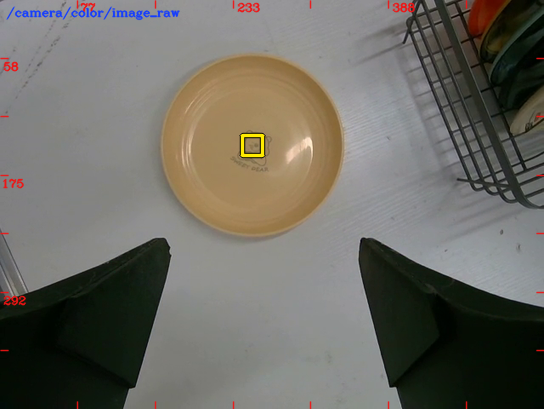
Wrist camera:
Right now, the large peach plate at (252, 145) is 25.0 cm from the gripper tips.
